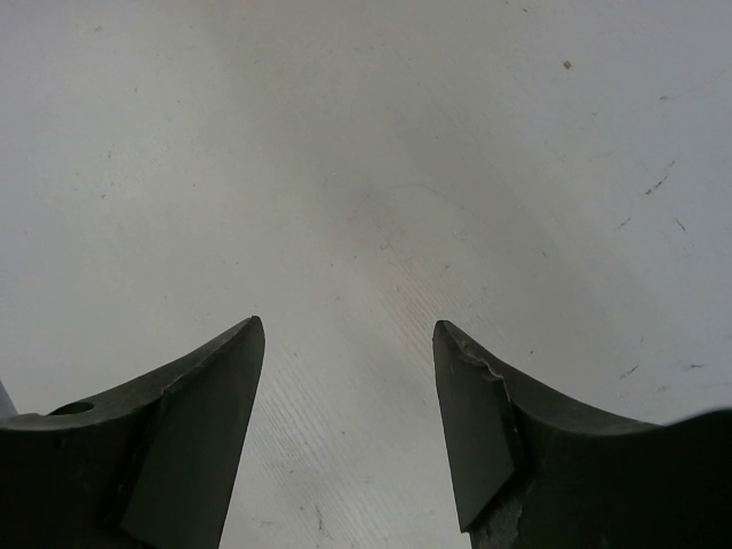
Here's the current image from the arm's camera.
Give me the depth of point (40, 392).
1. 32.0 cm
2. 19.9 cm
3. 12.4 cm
1
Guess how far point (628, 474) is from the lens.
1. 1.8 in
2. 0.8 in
1
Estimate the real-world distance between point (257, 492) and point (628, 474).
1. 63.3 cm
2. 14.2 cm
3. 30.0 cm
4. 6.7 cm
3
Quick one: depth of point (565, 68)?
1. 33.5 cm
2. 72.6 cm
1
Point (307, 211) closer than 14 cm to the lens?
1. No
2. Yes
1
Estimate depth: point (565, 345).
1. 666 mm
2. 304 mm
2
